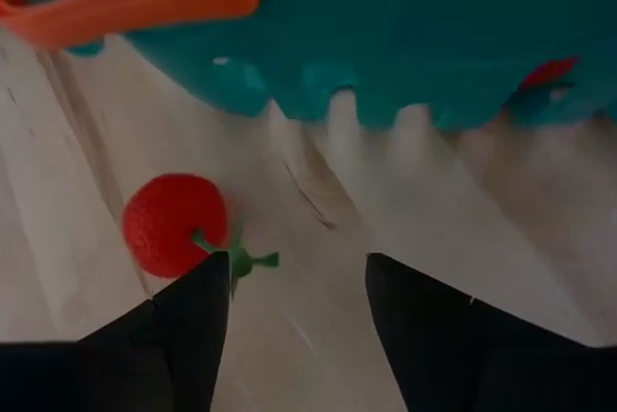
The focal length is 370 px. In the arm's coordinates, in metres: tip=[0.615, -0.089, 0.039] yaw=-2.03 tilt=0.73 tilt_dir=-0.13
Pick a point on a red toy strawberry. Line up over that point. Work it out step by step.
Red toy strawberry: at (174, 224)
Spot straight below the gripper: (316, 287)
Error right in the picture ≈ -0.045 m
Error up in the picture ≈ 0.020 m
Picture right, in the arm's axes = (cos(yaw), sin(yaw)) = (cos(-2.03), sin(-2.03)) = (-0.443, -0.896)
Picture up, in the arm's axes = (-sin(yaw), cos(yaw)) = (0.896, -0.443)
Move = error right × picture right + error up × picture up = -0.045 × (-0.443, -0.896) + 0.020 × (0.896, -0.443) = (0.038, 0.031) m
Goal = tip + move = (0.615, -0.089) + (0.038, 0.031) = (0.653, -0.058) m
Length of the move = √(0.038² + 0.031²) = 0.049 m
Lined up before moving (within 0.02 m)? 0.049 ≥ 0.02, so no
